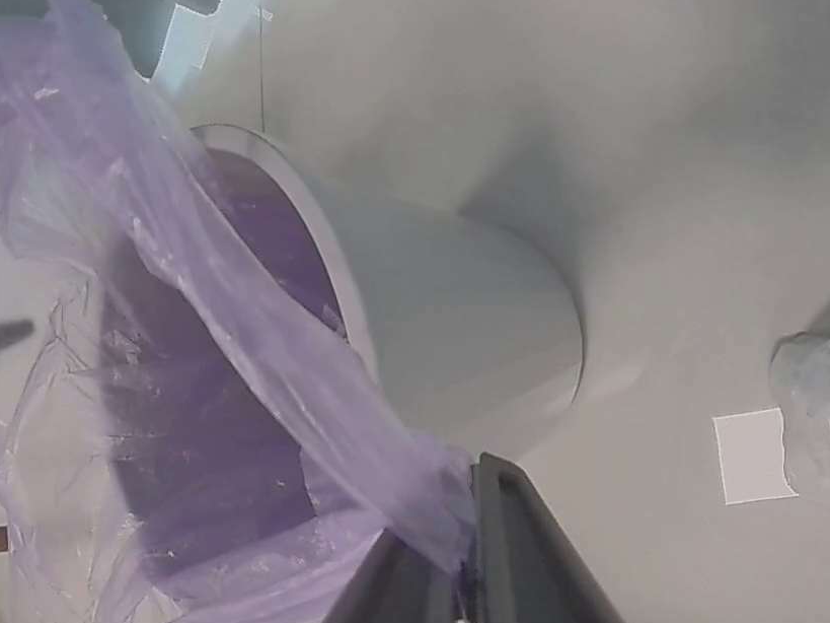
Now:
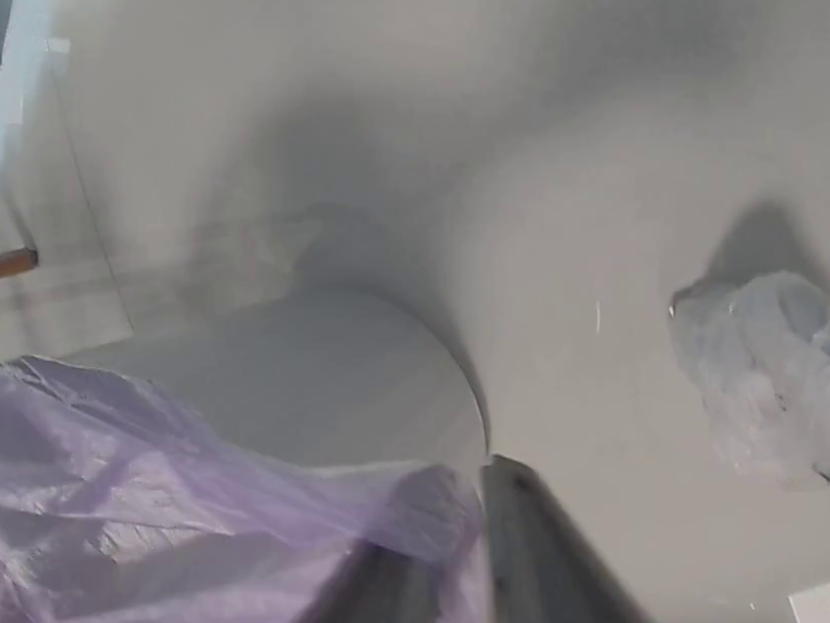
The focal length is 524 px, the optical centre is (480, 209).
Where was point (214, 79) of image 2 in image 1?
[424, 81]
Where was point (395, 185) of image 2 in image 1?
[567, 203]
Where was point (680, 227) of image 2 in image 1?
[793, 286]
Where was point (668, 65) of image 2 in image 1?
[810, 158]
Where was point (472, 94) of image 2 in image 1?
[651, 146]
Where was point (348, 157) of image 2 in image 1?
[531, 172]
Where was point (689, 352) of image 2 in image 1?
[782, 384]
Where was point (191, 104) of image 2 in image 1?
[395, 95]
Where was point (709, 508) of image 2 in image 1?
[761, 535]
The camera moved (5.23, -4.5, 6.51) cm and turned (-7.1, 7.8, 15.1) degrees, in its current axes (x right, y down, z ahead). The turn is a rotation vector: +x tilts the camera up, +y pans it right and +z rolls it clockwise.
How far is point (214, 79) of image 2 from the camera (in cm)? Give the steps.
Match in image 1: (424, 81)
Lens distortion: too large to triangulate
Estimated depth ≈ 34.9 cm
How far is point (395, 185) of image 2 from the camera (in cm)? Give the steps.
Match in image 1: (567, 203)
Lens distortion: small
Corrected for the turn = (567, 203) rotated by (7.1, -7.8, -15.1) degrees = (483, 126)
Disparity in x = 483 − 395 = 88 px
Pixels from centre = 483 − 480 = 3 px
Depth = (focal length × move right − pixels from centre × move ahead) / disparity = (524 × 5.23 − 3 × 6.51) / 88 = (2740.52 − 19.53) / 88 = 2720.99 / 88 = 30.9 cm
